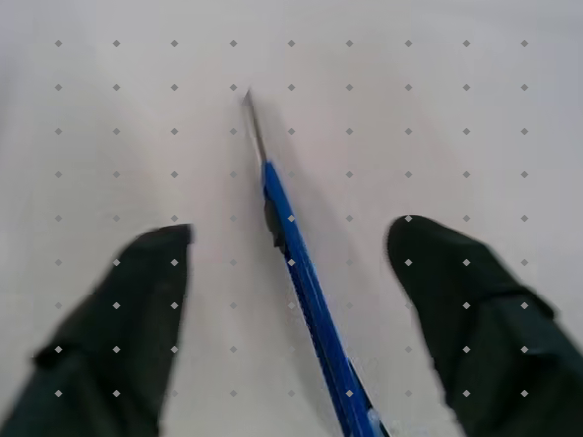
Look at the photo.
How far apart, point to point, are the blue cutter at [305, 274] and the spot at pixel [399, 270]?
32 mm

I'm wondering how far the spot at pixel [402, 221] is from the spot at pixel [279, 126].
99 mm

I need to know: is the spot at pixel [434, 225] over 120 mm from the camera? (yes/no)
No

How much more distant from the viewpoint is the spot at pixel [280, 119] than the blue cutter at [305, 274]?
61 mm

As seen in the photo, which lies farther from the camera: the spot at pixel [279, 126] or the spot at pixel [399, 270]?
The spot at pixel [279, 126]

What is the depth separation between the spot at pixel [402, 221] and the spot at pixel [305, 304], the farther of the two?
22 mm

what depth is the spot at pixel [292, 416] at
123 mm

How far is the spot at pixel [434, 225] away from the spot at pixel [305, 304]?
48 mm

